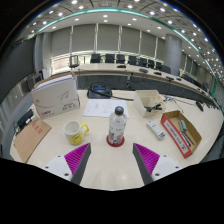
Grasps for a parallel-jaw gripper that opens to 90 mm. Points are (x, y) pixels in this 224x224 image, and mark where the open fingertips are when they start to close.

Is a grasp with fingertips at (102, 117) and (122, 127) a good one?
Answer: No

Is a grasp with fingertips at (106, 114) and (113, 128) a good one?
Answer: No

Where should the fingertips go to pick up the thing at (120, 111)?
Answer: [[109, 110], [128, 119]]

